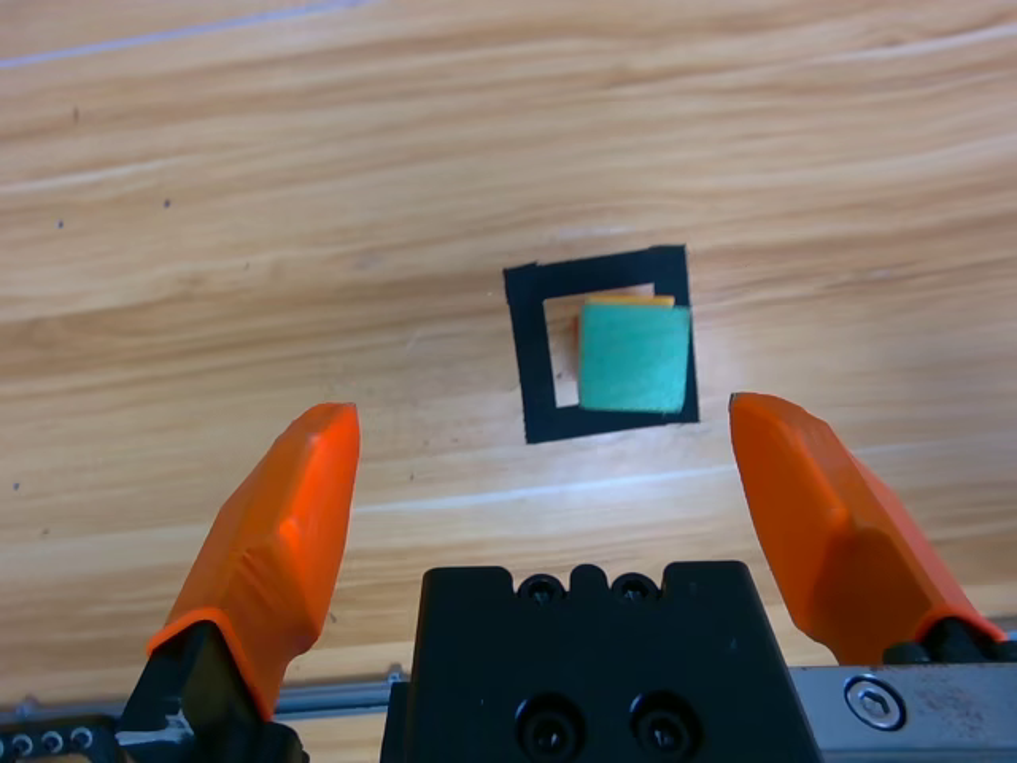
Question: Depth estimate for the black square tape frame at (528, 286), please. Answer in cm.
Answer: 35.6 cm

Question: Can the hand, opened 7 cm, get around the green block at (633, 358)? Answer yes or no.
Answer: yes

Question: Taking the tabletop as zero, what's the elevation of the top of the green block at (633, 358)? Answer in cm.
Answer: 8.2 cm

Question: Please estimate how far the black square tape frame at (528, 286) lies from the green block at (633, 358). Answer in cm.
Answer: 10.0 cm

